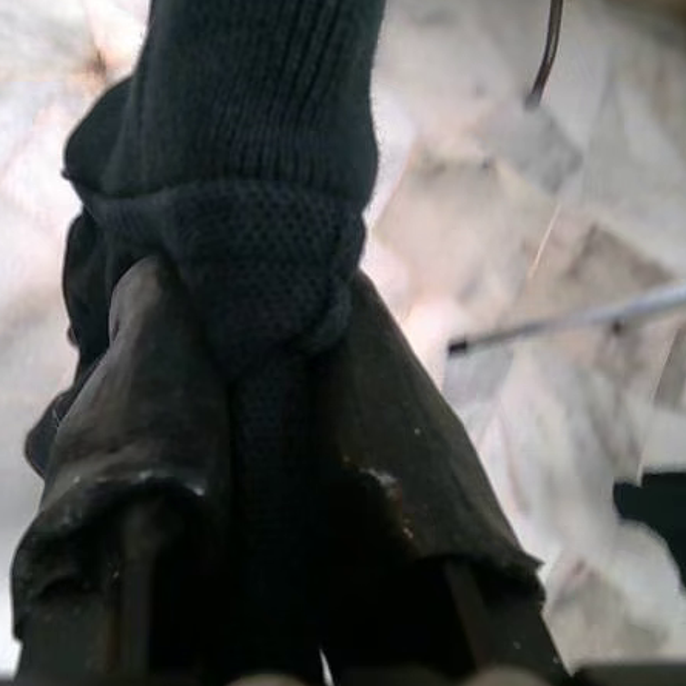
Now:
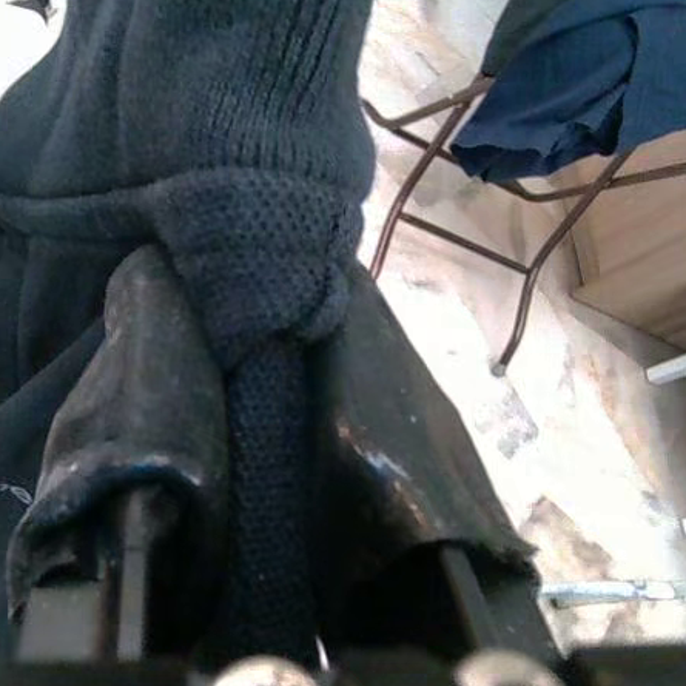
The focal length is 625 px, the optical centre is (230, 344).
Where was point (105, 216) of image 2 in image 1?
on the gripper
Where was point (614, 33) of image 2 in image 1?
out of view
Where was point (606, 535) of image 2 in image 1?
[665, 251]
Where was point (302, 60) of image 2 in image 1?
moved
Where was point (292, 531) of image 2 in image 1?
on the gripper
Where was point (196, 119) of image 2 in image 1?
moved
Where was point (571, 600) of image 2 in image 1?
[634, 323]
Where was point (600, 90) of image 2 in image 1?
out of view
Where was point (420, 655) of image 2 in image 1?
on the gripper
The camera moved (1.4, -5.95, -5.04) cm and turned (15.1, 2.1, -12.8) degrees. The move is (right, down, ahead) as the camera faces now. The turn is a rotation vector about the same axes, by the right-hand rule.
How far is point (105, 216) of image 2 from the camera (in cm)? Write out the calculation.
Match in image 1: it moves with the camera, so can't triangulate
Estimated depth ≈ 9.6 cm
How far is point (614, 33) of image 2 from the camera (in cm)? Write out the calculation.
Match in image 1: out of view, so can't triangulate
Estimated depth ≈ 57.6 cm
